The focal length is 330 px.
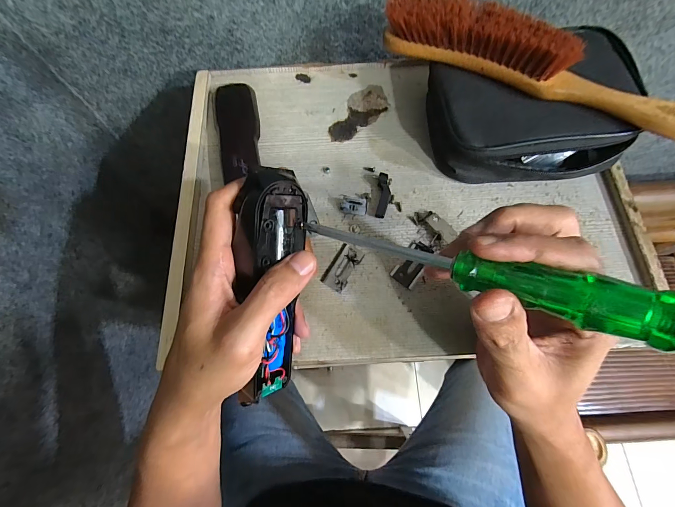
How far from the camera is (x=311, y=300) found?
27.3 cm

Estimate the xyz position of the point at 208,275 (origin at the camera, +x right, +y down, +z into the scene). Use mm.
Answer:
(-78, 13, 199)

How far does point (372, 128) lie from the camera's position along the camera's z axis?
12.83 inches

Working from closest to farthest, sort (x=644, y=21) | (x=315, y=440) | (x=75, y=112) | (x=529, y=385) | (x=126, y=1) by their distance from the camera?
(x=529, y=385)
(x=126, y=1)
(x=644, y=21)
(x=75, y=112)
(x=315, y=440)

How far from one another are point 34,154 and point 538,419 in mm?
581

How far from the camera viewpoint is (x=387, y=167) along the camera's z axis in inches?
12.27

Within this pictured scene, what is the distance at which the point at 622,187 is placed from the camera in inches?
11.49

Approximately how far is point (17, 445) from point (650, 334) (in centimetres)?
56.2

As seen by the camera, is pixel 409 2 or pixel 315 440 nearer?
pixel 409 2

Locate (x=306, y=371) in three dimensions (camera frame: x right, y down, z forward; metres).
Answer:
(-0.103, 0.389, 1.090)

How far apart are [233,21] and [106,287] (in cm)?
43.6

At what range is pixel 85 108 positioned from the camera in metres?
0.422

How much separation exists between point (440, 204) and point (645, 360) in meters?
0.896

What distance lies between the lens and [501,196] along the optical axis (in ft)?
0.986

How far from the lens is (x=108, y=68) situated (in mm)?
374

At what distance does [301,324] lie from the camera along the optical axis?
0.239 m

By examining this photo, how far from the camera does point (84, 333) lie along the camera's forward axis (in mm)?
467

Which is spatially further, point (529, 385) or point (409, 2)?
point (409, 2)

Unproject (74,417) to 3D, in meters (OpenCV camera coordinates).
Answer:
(-0.353, 0.219, 0.441)

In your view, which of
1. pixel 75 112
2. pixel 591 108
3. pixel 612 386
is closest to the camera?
pixel 591 108

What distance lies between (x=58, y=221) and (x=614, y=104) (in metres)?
0.617

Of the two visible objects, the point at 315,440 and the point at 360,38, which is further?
the point at 315,440

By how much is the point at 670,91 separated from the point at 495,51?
405mm
